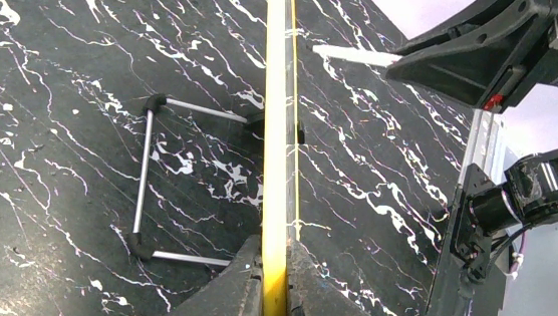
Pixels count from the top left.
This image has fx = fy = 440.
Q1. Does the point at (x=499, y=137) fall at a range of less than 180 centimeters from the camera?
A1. yes

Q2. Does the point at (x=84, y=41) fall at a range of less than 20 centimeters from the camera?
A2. no

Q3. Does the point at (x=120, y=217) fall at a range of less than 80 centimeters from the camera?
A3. yes

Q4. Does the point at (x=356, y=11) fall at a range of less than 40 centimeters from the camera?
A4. no

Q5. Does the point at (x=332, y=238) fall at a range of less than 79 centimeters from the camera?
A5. yes

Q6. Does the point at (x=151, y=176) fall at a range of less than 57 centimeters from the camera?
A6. yes

